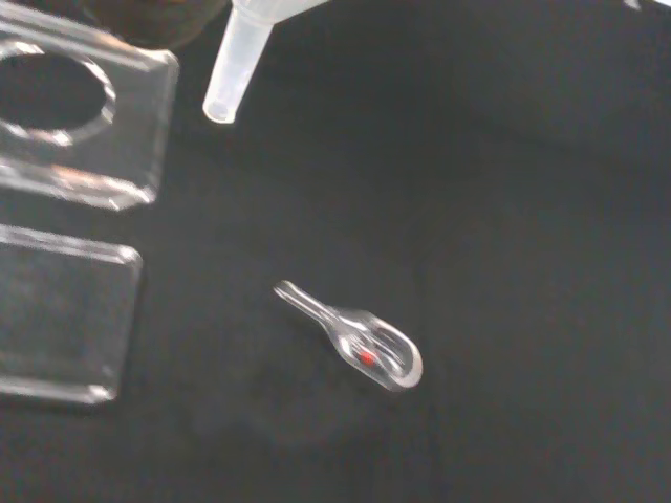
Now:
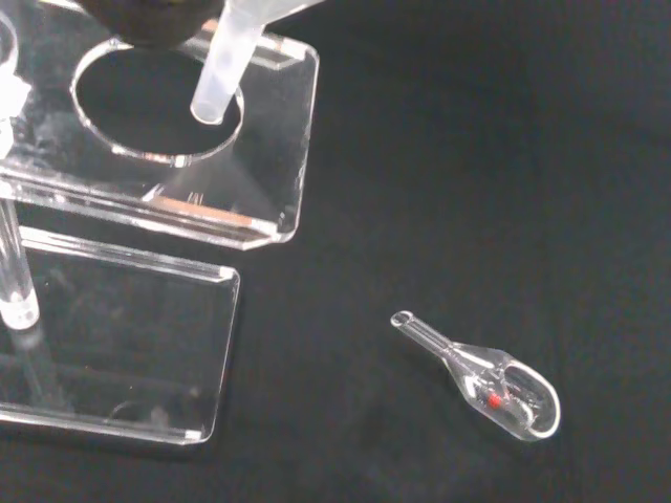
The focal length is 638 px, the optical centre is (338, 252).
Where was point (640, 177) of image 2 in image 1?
[502, 172]
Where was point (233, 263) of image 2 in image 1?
[133, 244]
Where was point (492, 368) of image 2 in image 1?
[363, 330]
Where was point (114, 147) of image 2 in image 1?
[7, 126]
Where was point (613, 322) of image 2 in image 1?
[473, 292]
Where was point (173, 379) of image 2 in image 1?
[79, 345]
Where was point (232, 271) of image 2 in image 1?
[132, 252]
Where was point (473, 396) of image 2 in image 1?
[348, 354]
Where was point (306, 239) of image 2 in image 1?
[203, 225]
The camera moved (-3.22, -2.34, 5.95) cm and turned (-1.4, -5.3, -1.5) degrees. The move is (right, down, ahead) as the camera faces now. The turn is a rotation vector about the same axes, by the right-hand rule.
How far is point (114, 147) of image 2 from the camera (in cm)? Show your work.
Match in image 1: (7, 126)
Lens distortion: small
Without the rotation = (7, 126) rotated by (1.4, 5.3, 1.5) degrees = (81, 108)
Disparity in y = 108 - 147 = -39 px
Pixels from centre = 108 - 252 = -144 px
Depth = (focal length × move down - pixels from centre × move ahead) / disparity = (638 × (-2.34) - (-144) × 5.95) / (-39) = (-1492.92 - (-856.8)) / (-39) = -636.12 / (-39) = 16.3 cm
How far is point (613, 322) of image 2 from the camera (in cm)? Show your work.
Match in image 1: (473, 292)
Lens distortion: small
Without the rotation = (473, 292) rotated by (1.4, 5.3, 1.5) degrees = (535, 282)
Disparity in x = 535 - 613 = -78 px
Pixels from centre = 535 - 338 = 197 px
Depth = (focal length × move right - pixels from centre × move ahead) / disparity = (638 × (-3.22) - 197 × 5.95) / (-78) = (-2054.36 - 1172.15) / (-78) = -3226.51 / (-78) = 41.4 cm
